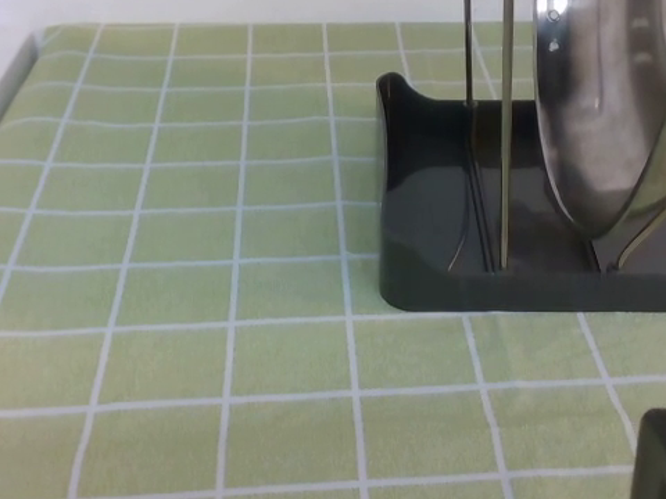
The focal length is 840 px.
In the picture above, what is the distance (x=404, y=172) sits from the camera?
1.604 feet

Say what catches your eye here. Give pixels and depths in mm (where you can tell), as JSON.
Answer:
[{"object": "lid", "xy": [640, 67]}, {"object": "dark grey tray", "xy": [426, 212], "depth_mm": 458}]

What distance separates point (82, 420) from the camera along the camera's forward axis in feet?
1.136

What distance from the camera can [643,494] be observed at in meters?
0.108

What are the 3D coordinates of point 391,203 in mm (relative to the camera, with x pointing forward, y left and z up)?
(466, -33, 26)

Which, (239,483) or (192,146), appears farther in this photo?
(192,146)

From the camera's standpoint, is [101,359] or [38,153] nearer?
[101,359]

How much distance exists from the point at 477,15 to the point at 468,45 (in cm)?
7.0

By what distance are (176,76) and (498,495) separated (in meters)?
0.394

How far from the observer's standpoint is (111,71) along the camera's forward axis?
0.602 meters

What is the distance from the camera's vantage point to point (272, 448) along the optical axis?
331 millimetres

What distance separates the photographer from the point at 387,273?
39.6cm

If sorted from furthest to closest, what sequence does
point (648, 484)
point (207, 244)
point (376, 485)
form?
point (207, 244) → point (376, 485) → point (648, 484)

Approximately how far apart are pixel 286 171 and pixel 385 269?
0.121 meters

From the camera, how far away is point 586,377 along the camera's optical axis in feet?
1.163

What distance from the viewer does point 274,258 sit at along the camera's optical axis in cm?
42.7

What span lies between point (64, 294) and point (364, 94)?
0.251 metres

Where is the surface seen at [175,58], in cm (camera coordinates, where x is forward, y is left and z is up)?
(61.9, 11.4, 13.9)
